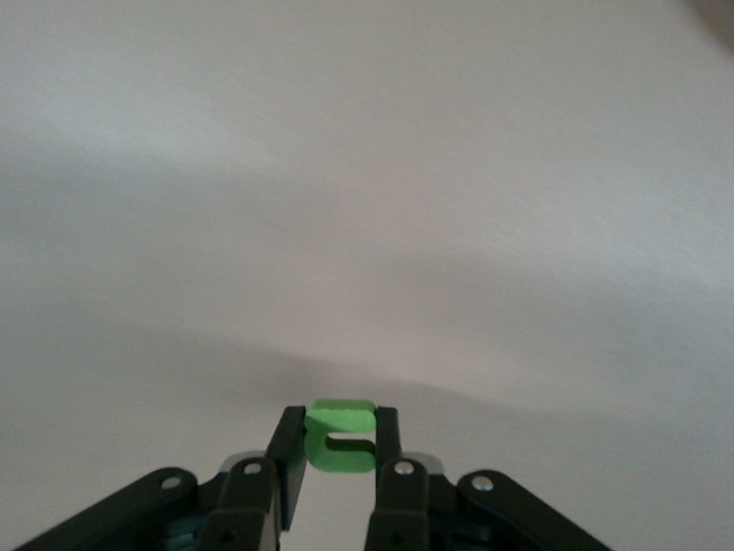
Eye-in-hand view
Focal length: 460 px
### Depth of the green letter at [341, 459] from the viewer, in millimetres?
About 146mm from the camera.

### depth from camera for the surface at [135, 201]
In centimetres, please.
Its depth is about 19.1cm.

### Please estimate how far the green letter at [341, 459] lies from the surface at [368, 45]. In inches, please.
The distance is about 6.1in.

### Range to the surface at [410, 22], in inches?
It's about 7.1in away.

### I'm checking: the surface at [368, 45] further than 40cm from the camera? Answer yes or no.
No.

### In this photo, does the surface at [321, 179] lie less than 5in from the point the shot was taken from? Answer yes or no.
No.

